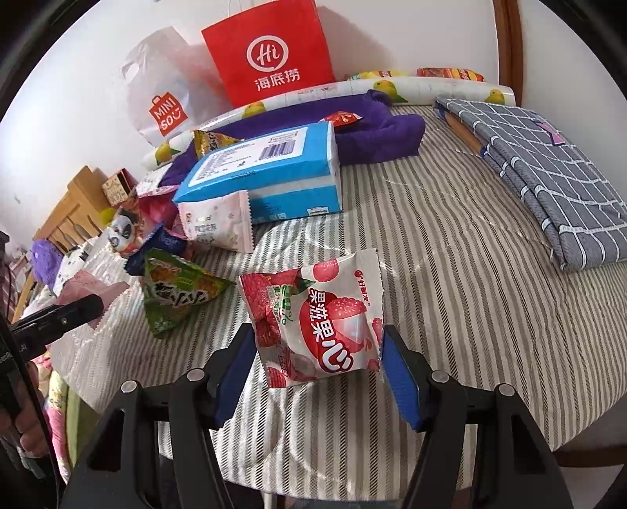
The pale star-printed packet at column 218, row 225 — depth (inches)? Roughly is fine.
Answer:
8 inches, roughly.
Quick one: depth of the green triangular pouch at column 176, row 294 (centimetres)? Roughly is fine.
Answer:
Depth: 15 centimetres.
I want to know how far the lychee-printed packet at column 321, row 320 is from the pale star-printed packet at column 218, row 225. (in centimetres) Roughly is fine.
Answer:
Close to 13 centimetres.
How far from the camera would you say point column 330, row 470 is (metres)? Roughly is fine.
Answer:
Its depth is about 0.09 metres.
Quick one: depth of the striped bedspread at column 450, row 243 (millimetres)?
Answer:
Depth: 162 millimetres.
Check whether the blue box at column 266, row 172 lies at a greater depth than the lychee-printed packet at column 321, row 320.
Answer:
Yep.
